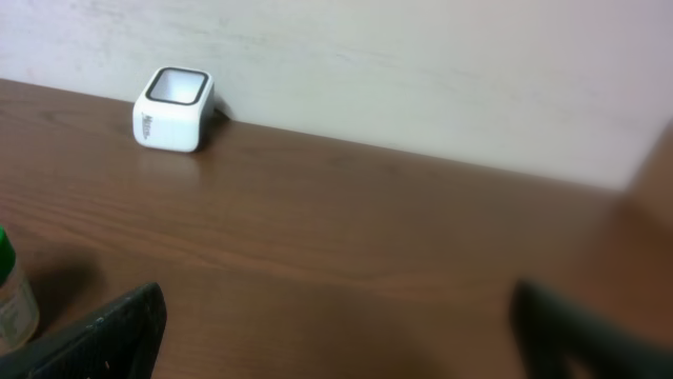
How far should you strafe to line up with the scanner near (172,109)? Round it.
Best guess: 22 centimeters to the left.
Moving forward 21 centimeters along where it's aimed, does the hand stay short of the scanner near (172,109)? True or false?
True.
